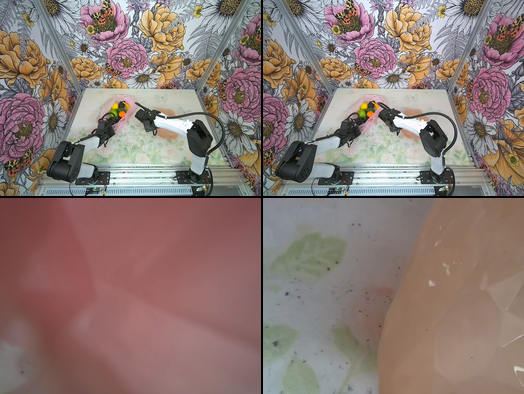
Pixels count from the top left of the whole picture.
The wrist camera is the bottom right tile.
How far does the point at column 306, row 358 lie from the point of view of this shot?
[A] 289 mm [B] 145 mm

[B] 145 mm

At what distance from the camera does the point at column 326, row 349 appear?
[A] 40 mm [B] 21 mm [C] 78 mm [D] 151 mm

[D] 151 mm

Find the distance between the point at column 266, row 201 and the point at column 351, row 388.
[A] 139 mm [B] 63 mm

[A] 139 mm

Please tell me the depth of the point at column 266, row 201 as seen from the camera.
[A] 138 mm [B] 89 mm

[A] 138 mm

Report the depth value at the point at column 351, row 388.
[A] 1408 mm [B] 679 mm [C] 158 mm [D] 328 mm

[C] 158 mm

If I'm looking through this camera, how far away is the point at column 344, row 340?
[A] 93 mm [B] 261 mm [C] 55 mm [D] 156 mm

[D] 156 mm

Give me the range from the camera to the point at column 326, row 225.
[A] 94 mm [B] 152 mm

[B] 152 mm

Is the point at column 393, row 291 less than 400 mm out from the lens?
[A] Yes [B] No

[A] Yes

